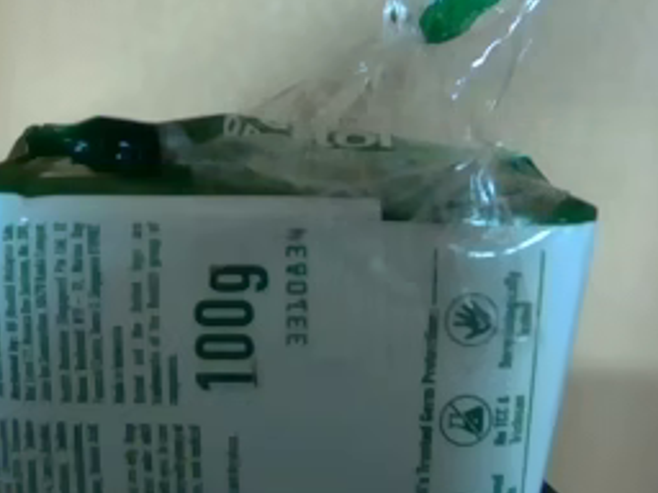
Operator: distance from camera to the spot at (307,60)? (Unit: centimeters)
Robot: Depth: 19.4 centimeters.
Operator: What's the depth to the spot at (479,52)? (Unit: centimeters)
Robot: About 19.3 centimeters.
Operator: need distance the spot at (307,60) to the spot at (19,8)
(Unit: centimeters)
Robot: Straight line: 7.0 centimeters.
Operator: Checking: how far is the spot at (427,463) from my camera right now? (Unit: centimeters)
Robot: 7.2 centimeters from the camera.
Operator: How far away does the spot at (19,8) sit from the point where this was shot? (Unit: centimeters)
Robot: It's about 19.0 centimeters away.
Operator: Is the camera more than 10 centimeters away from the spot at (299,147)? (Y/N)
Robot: N
